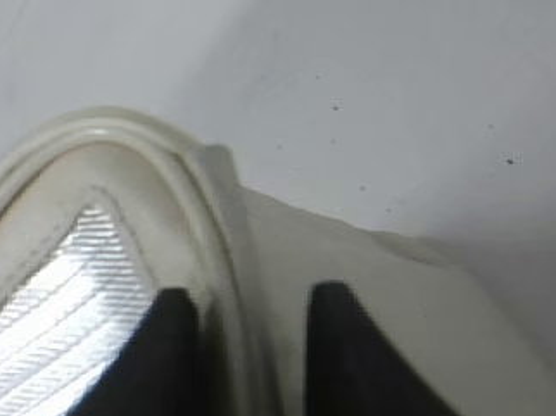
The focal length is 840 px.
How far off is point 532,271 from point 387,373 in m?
0.14

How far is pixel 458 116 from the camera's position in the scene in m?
0.24

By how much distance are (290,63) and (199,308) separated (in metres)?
0.17

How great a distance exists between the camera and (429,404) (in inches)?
3.42

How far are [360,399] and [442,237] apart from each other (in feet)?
0.52

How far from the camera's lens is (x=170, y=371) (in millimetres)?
93

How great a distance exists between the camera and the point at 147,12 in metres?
0.33

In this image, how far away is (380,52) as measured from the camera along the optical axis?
10.25 inches

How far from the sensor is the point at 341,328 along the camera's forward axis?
102 millimetres

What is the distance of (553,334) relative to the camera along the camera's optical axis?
218mm

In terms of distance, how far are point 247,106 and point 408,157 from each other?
6.4 centimetres

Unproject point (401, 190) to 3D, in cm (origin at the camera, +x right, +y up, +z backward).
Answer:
(3.7, 0.5, -25.1)

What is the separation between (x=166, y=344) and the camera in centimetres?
9.8

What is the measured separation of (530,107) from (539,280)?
4.7 centimetres

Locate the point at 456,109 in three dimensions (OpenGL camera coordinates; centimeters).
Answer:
(5.1, 2.8, -24.4)

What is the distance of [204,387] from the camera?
0.11m

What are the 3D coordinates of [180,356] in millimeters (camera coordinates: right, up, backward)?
(-11, -17, -97)
